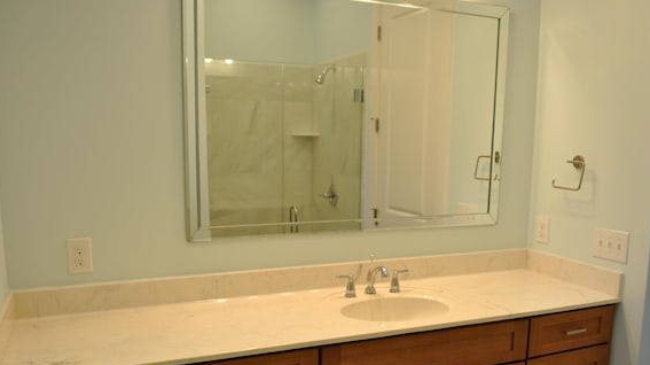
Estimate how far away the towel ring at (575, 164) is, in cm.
214.6
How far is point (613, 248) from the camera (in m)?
2.027
